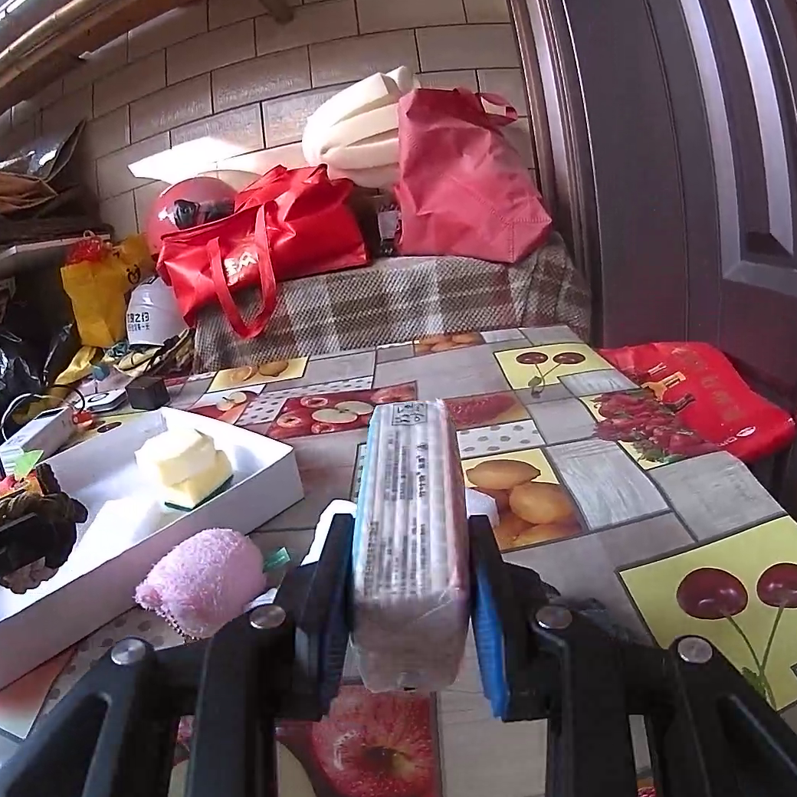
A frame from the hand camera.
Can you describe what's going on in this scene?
A black gripper holds a plastic-wrapped pack with printed text above a table covered in a patterned cloth. An open tray with a few items and a fuzzy toy-like object sit to the left. Behind the table, bags and a helmet rest near a tiled wall, with a door on the right.
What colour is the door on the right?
The door is a dark purplish brown.
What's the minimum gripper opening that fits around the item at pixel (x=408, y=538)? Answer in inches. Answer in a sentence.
From the image, the width of the item at pixel (x=408, y=538) is estimated at 1.0 inches.
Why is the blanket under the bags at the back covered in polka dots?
It doesn't have polka dots; the blanket under the bags has a plaid pattern.
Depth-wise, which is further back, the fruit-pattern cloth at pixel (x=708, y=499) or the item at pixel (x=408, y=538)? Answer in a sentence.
Depth comparison of the fruit-pattern cloth at pixel (x=708, y=499) and the item at pixel (x=408, y=538): the farther is the fruit-pattern cloth.
